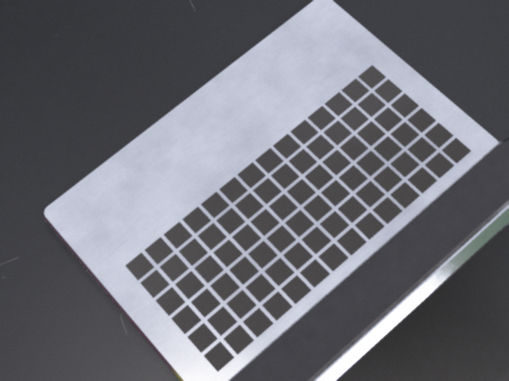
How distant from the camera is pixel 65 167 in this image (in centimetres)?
73.7

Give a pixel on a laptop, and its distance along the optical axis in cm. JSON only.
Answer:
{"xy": [289, 206], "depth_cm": 69.2}

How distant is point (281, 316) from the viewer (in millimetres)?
657

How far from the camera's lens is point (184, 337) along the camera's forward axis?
0.655m

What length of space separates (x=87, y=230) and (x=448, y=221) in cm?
28.6

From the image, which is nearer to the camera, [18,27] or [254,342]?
[254,342]

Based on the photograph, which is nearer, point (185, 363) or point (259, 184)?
point (185, 363)

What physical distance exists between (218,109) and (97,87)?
11.3 cm

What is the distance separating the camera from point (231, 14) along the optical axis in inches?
31.10

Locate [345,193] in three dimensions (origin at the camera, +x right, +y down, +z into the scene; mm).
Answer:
(71, 2, 694)

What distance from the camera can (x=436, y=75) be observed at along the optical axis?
2.453 feet

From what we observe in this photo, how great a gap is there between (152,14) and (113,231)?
0.216 m

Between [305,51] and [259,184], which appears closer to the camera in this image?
[259,184]

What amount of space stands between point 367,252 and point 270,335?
9.7 cm

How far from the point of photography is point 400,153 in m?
0.706

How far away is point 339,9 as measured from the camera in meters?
0.769

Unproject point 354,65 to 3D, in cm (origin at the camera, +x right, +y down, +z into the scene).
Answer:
(8.4, -10.5, 74.4)

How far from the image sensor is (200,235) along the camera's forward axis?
688mm
